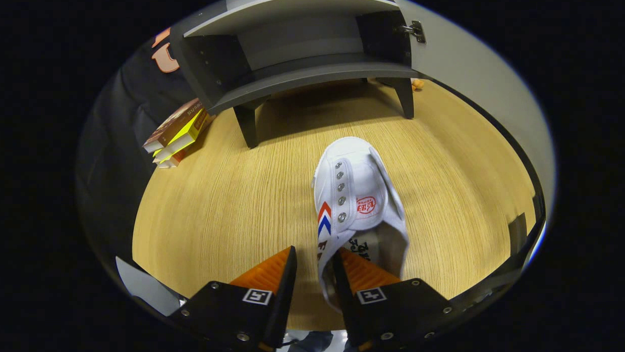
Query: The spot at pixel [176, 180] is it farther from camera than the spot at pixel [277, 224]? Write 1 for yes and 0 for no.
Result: 1
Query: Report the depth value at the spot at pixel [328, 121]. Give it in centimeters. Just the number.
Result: 30.1
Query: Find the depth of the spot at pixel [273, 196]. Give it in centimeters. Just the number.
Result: 21.8
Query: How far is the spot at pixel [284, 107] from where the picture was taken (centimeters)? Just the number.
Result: 37.6
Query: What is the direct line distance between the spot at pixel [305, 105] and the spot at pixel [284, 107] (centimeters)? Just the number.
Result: 5.5
